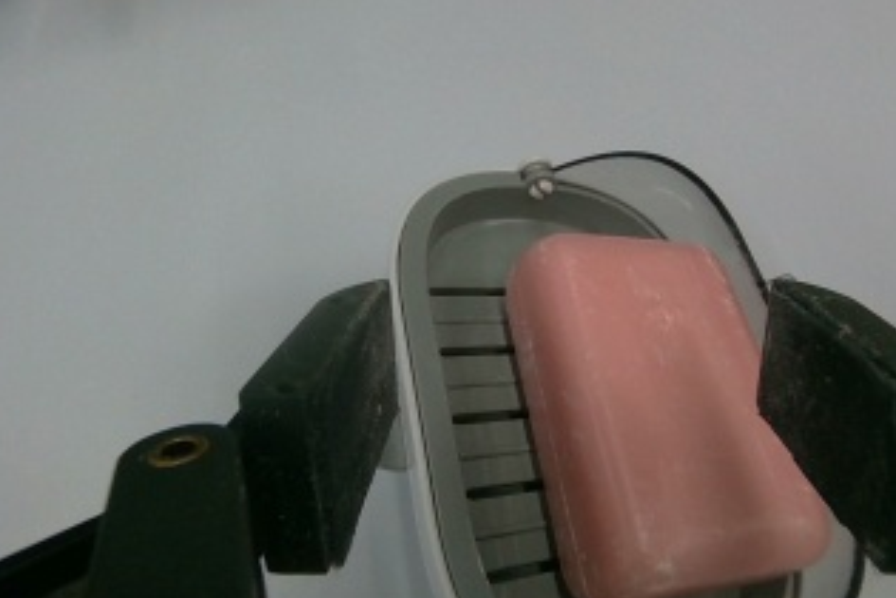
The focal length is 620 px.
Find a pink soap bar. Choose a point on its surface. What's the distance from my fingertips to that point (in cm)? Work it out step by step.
Where the fingertips would meet: pixel (579, 329), depth: about 11.2 cm
Pink soap bar: pixel (689, 513), depth: about 11.0 cm
Ahead = object depth - fingertip depth = 11.0 - 11.2 = -0.2 cm
Right of the fingertips: about 1.9 cm
Down from the fingertips: about 3.3 cm
Distance = sqrt(ahead^2 + right^2 + down^2) = sqrt((-0.2)^2 + 1.9^2 + 3.3^2) = 3.8 cm
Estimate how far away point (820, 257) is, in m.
0.201
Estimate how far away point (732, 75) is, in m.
0.244
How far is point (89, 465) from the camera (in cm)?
17.9
